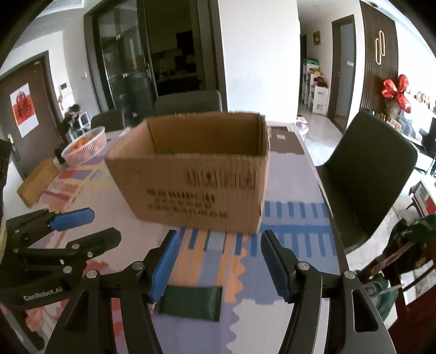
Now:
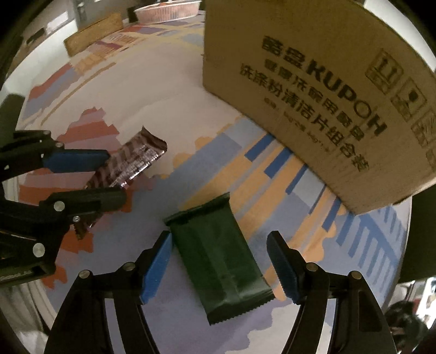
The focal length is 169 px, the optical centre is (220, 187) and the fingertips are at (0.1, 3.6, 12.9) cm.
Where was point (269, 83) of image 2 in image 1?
[162, 207]
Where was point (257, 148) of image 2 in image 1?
[180, 237]
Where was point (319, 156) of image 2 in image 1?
[207, 223]
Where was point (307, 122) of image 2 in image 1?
[189, 214]
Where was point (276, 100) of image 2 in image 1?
[170, 213]
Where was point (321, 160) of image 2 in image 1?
[210, 224]
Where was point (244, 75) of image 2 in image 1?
[151, 208]
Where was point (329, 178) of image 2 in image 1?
[222, 229]
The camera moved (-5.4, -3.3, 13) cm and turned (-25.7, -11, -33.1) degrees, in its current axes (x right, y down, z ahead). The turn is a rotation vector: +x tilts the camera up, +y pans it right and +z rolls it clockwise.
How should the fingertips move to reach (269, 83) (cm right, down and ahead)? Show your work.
Match in image 1: (162, 207)
Lens distortion: too large to triangulate
Estimated depth ≈ 11.3 cm
Right of the camera ≈ 4.0 cm
Down from the camera ≈ -8.5 cm
Offset = (right, down, depth) - fingertips = (4.0, -8.5, 11.3) - (0.1, 3.6, 12.9) = (3.9, -12.1, -1.6) cm
Between the fingers? no
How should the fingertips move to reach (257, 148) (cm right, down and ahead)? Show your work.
Match in image 1: (180, 237)
Lens distortion: too large to triangulate
Estimated depth ≈ 15.6 cm
Right of the camera ≈ 3.5 cm
Down from the camera ≈ -3.8 cm
Offset = (right, down, depth) - fingertips = (3.5, -3.8, 15.6) - (0.1, 3.6, 12.9) = (3.4, -7.4, 2.7) cm
Between the fingers? no
